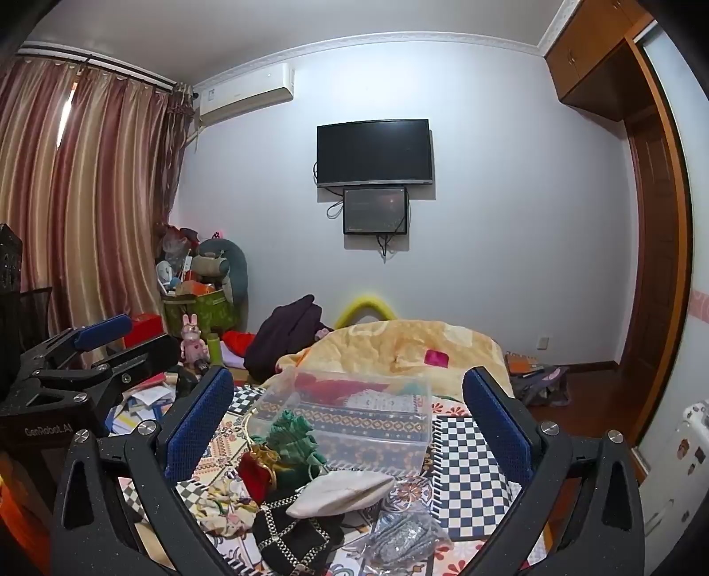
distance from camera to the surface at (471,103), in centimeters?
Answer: Close to 136.7cm.
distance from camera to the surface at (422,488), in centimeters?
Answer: Close to 28.7cm.
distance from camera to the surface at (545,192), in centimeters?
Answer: Close to 137.1cm.
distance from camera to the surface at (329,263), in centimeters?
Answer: Close to 182.4cm.
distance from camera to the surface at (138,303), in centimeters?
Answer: Close to 151.6cm.
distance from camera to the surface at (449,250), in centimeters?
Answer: Close to 162.4cm.
